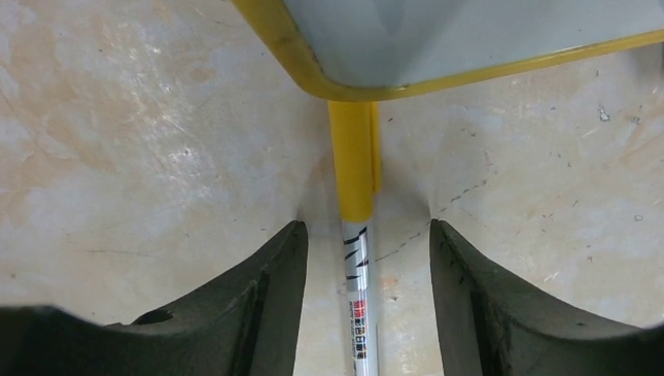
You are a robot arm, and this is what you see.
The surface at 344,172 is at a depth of 13.4 cm.
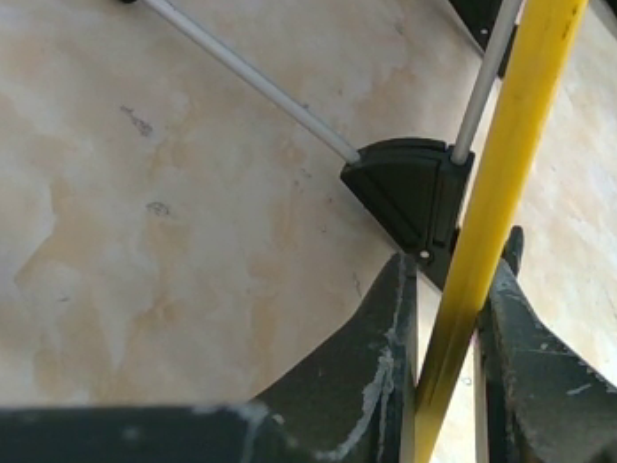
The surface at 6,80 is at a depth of 19.1 cm.
